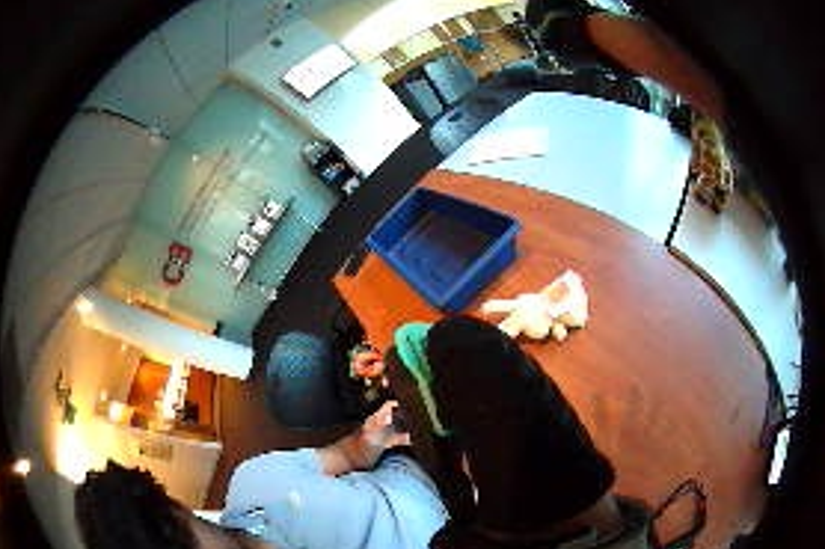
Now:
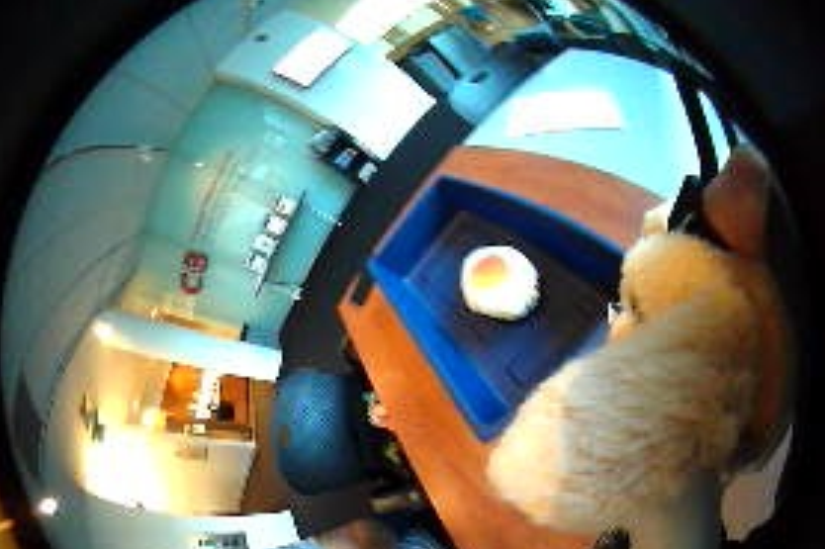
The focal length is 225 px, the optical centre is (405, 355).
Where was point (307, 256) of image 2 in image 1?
[286, 259]
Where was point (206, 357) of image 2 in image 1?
[180, 346]
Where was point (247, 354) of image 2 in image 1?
[220, 348]
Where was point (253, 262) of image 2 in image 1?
[235, 260]
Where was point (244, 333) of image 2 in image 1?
[217, 330]
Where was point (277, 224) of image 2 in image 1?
[262, 225]
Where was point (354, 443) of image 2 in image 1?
[336, 395]
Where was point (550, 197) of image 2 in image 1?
[485, 202]
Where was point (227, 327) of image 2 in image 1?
[200, 323]
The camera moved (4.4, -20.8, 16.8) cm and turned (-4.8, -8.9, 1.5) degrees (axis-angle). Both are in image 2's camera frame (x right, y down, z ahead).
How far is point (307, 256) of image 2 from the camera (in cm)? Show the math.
In image 1: (286, 259)
Lens distortion: too large to triangulate
Estimated depth ≈ 261.5 cm
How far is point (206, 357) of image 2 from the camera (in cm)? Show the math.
In image 1: (180, 346)
Lens distortion: too large to triangulate
Estimated depth ≈ 200.3 cm
